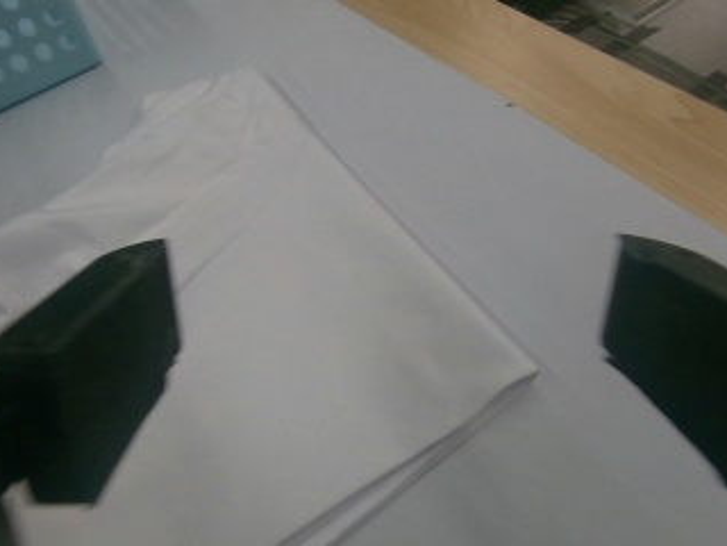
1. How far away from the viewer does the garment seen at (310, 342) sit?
Roughly 193 millimetres
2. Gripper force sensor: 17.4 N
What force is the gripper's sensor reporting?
The gripper force sensor reports 17.4 N.
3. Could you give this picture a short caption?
White cloth folded on a table
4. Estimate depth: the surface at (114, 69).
Roughly 315 millimetres
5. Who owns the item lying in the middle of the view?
The photo doesn't show who owns it, so I can't tell.
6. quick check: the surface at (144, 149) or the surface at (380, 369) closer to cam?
The surface at (380, 369)
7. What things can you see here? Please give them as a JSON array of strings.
["folded white fabric", "pale grey tabletop", "light wooden edge", "blue-green object with round holes", "two dark gripper fingers"]
